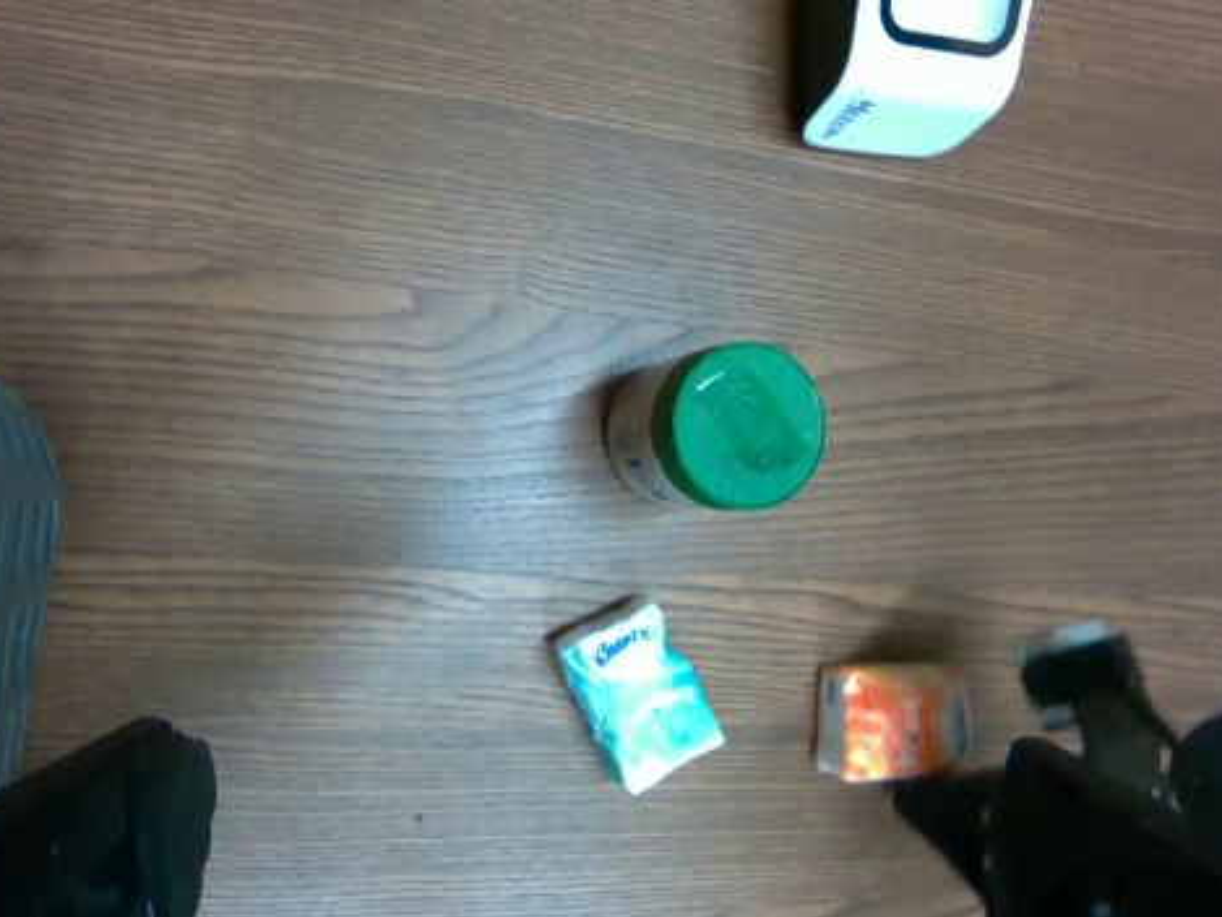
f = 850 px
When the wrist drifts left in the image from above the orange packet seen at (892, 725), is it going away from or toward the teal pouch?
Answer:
toward
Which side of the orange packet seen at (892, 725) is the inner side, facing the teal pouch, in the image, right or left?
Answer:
left
